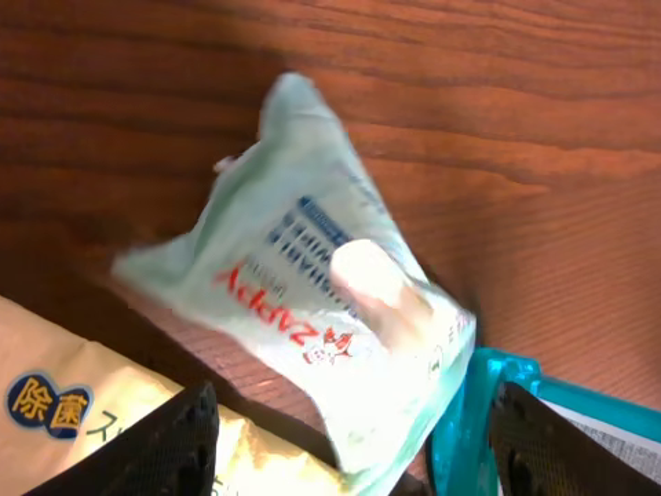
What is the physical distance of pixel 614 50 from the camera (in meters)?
0.251

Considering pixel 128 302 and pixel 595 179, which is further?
pixel 595 179

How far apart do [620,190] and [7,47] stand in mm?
293

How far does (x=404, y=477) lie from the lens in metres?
0.189

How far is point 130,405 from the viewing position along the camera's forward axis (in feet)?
0.370

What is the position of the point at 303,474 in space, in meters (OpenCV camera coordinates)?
(-0.009, 0.075, 0.148)

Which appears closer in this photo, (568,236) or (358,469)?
(358,469)

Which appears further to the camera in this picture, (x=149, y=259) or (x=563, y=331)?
(x=563, y=331)

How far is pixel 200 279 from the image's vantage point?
140 mm

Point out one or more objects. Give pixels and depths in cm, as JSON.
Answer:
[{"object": "mint-green packet", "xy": [321, 269], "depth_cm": 13.8}, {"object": "yellow bag", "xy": [18, 386], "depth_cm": 10.3}, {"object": "blue bottle", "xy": [624, 434], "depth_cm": 13.5}]

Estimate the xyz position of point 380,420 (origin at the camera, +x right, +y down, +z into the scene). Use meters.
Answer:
(0.017, 0.060, 0.154)

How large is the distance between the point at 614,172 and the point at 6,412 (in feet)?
0.970

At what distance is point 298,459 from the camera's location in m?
0.148

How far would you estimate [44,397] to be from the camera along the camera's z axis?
4.15 inches

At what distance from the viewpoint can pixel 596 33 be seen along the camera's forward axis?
0.243m

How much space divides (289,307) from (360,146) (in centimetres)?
7.3

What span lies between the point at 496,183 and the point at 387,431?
0.407 ft

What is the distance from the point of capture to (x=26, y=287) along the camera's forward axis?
0.418 feet
